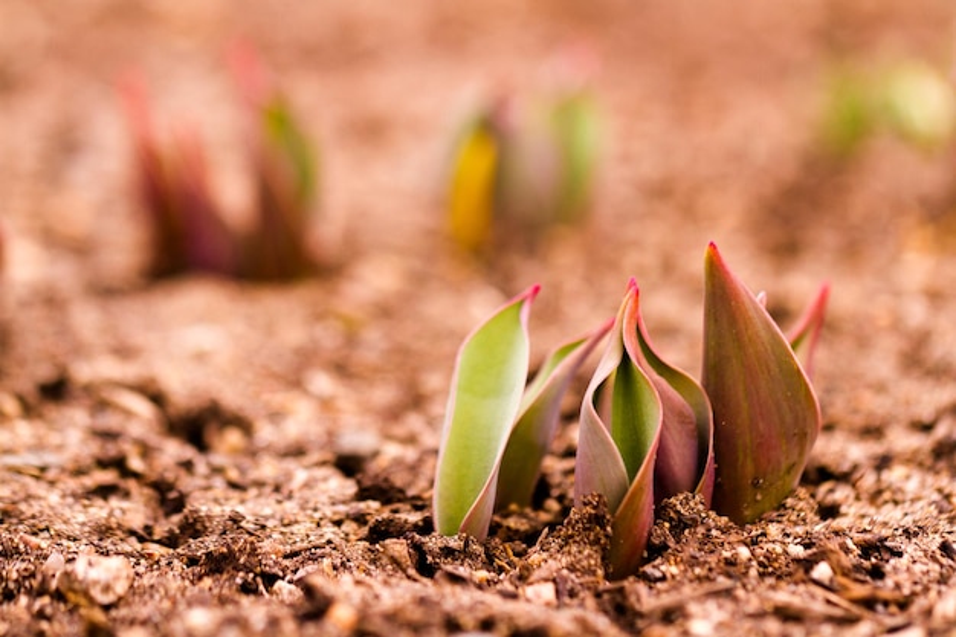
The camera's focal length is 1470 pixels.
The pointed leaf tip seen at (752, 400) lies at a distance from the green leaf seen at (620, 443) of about 2.9 centimeters.
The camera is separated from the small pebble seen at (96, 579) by 30.4 centimeters.
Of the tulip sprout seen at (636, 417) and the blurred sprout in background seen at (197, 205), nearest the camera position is the tulip sprout.
